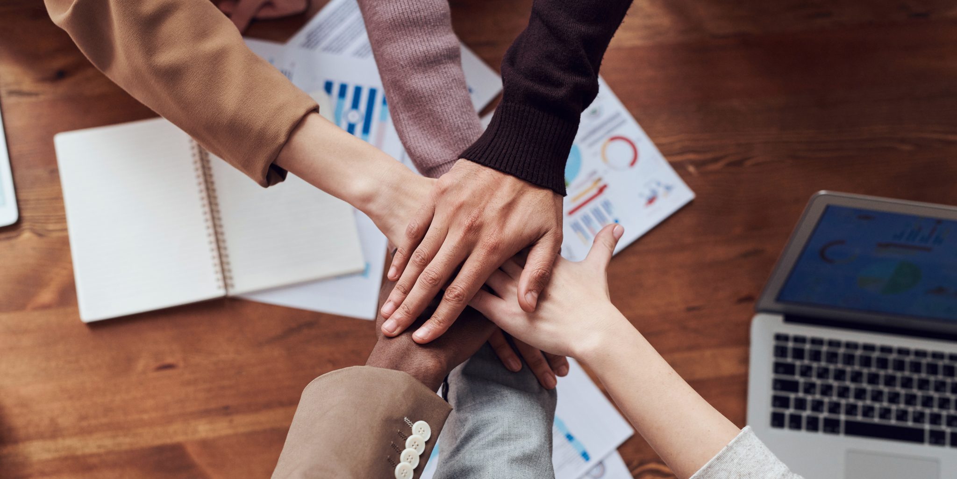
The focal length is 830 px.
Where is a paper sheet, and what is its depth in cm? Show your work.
Position in the image: (615, 178)
Opposite edges: (604, 81), (615, 251)
Size in pixels = √((615 − 604)² + (251 − 81)²) = 170 px
True size ≈ 17.8 cm
Distance from the camera = focal length × true size ÷ size in pixels = 830 × 17.8 ÷ 170 = 86.9 cm
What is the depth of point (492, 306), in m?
0.72
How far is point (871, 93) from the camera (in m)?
0.87
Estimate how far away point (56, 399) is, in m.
0.81
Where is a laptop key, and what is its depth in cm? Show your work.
Position in the image: (883, 431)
Opposite edges: (844, 426), (924, 436)
Size in pixels = √((924 − 844)² + (436 − 426)²) = 81 px
True size ≈ 7.5 cm
Distance from the camera = focal length × true size ÷ size in pixels = 830 × 7.5 ÷ 81 = 76.9 cm
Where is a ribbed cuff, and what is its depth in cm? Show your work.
Position in the image: (525, 146)
Opposite edges: (479, 137), (567, 153)
Size in pixels = √((567 − 479)² + (153 − 137)²) = 89 px
True size ≈ 7.7 cm
Distance from the camera = focal length × true size ÷ size in pixels = 830 × 7.7 ÷ 89 = 71.8 cm
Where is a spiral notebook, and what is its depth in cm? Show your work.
Position in the image: (189, 224)
Opposite edges: (65, 204), (361, 250)
Size in pixels = √((361 − 65)² + (250 − 204)²) = 300 px
True size ≈ 30.1 cm
Distance from the camera = focal length × true size ÷ size in pixels = 830 × 30.1 ÷ 300 = 83.3 cm
